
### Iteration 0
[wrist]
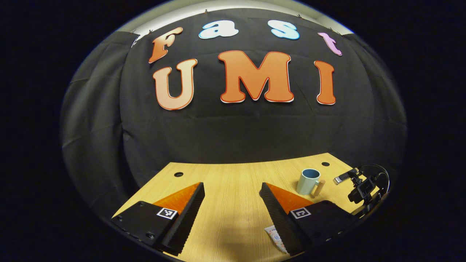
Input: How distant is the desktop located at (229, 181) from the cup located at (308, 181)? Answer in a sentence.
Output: The Euclidean distance from the cup located at (308, 181) to the desktop located at (229, 181) measures 35 centimetres.
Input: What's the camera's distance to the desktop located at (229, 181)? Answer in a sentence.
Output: Measured from the camera, the desktop located at (229, 181) is 51 centimetres away.
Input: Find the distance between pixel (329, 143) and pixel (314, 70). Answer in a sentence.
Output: A string stretched from pixel (329, 143) to pixel (314, 70) would measure 56 centimetres.
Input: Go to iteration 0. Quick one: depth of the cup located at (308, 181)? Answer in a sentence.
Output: Seen from the camera, the cup located at (308, 181) lies at a depth of 32 centimetres.

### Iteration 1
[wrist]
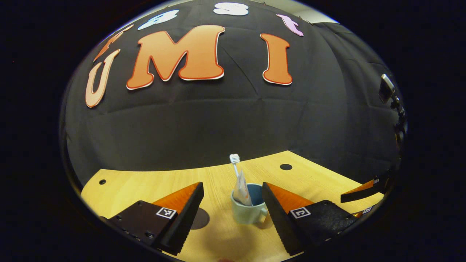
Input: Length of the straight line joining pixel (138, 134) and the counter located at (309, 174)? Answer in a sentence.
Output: The distance separating pixel (138, 134) and the counter located at (309, 174) is roughly 77 centimetres.
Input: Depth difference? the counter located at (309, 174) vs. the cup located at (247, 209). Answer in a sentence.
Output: The depth offset of the counter located at (309, 174) relative to the cup located at (247, 209) is 24 centimetres.
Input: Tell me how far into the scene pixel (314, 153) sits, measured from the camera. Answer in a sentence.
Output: Relative to the camera, pixel (314, 153) sits at a depth of 73 centimetres.
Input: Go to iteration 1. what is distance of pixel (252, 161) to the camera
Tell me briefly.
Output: Measured from the camera, pixel (252, 161) is 57 centimetres away.

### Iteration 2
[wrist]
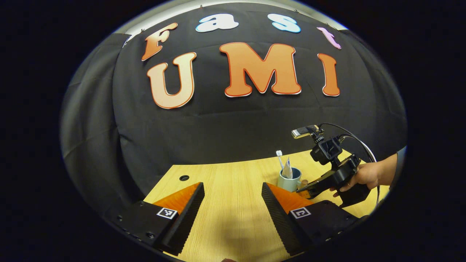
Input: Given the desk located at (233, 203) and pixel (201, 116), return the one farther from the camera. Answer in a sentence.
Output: Depth comparison of the desk located at (233, 203) and pixel (201, 116): the farther is pixel (201, 116).
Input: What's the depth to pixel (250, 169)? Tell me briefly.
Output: Looking through the camera, pixel (250, 169) is about 60 centimetres away.
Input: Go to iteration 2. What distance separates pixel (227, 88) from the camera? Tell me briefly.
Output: The image puts pixel (227, 88) at a depth of 51 centimetres.
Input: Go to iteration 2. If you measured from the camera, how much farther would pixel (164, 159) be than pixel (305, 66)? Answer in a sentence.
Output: Compared with pixel (305, 66), pixel (164, 159) is farther from the lens by 26 centimetres.
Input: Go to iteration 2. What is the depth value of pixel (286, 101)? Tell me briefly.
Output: The depth of pixel (286, 101) is 53 centimetres.
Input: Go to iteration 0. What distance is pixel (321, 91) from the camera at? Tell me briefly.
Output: The distance between the lens and pixel (321, 91) is 50 centimetres.
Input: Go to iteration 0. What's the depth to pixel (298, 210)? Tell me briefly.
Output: The camera is separated from pixel (298, 210) by 7 centimetres.
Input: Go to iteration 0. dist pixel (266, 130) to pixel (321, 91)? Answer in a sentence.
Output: Measured in 3D, the distance from pixel (266, 130) to pixel (321, 91) is 45 centimetres.
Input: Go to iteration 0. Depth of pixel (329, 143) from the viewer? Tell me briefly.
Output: The z-distance from the camera to pixel (329, 143) is 61 centimetres.
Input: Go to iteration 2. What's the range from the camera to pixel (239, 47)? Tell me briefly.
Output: Looking through the camera, pixel (239, 47) is about 42 centimetres away.
